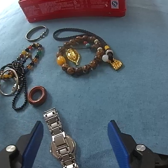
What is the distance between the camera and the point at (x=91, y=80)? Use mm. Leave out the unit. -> 176
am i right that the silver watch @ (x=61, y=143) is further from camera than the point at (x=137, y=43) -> no
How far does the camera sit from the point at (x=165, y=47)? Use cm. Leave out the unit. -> 18.4
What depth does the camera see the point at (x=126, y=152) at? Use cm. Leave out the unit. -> 7.2
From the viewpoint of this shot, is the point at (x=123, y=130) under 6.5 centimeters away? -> no
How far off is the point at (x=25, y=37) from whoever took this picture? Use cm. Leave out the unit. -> 26.0
